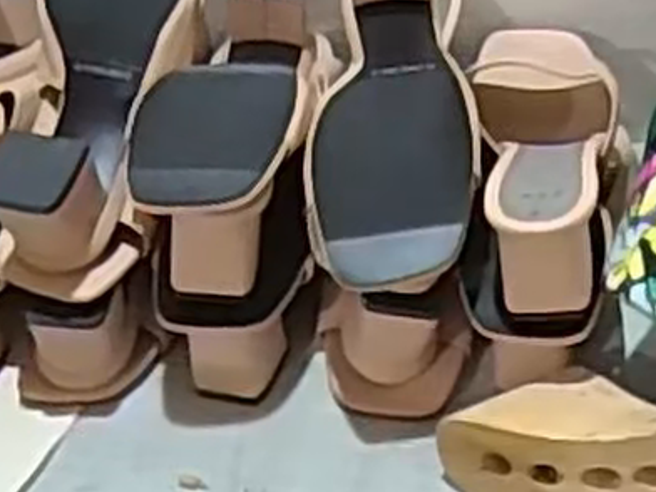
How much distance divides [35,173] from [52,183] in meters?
0.010

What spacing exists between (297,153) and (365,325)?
105 mm

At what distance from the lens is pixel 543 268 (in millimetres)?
669

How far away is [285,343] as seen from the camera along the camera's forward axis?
77.3 centimetres

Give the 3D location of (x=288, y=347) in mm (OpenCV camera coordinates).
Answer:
(-24, 61, 776)

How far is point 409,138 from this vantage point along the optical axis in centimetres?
68.5

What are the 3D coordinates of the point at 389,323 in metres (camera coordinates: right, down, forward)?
(0.034, 0.044, 0.717)

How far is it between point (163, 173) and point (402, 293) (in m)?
0.140

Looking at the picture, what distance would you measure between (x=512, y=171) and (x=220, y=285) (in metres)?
0.170

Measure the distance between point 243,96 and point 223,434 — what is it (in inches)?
7.74

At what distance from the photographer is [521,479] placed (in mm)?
668

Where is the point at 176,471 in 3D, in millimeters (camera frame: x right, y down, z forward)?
(-86, 128, 736)

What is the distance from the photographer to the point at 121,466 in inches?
29.21

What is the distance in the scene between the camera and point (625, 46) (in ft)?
2.664

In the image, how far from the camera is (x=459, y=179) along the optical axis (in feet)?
2.214

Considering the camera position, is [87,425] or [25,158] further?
[87,425]

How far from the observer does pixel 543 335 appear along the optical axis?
68.2 cm

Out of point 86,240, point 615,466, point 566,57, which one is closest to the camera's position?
point 615,466

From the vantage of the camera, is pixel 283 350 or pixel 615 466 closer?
pixel 615 466

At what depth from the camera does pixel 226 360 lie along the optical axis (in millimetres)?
758

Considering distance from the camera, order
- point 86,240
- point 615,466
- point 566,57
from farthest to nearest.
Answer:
point 566,57 → point 86,240 → point 615,466

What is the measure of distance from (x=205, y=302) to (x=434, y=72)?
179mm
